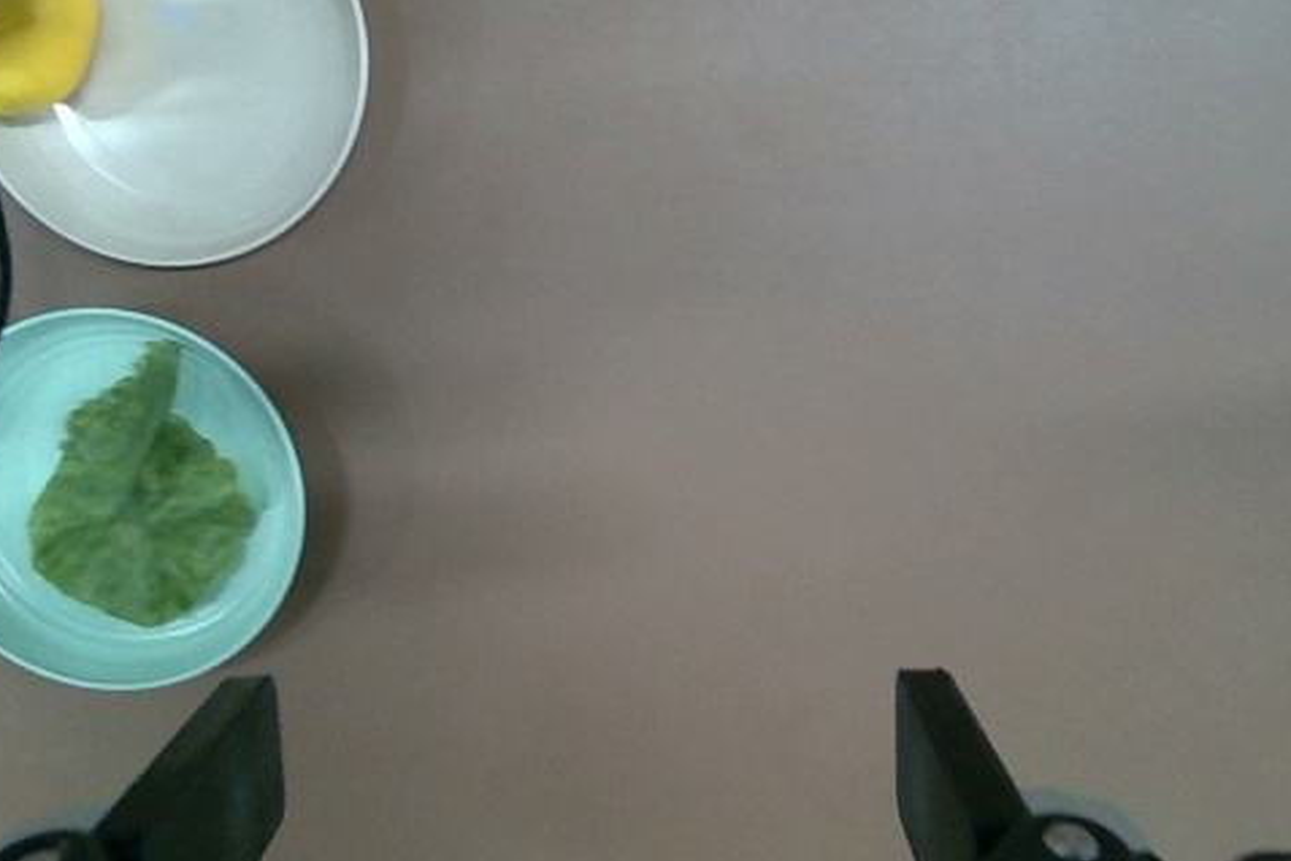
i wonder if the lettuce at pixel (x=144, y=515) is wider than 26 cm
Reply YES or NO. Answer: NO.
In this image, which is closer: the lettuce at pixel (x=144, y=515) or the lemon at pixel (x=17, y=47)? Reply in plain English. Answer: The lemon, it seems.
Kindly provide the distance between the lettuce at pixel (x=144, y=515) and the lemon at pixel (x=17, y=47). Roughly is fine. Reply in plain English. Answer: Close to 23 cm.
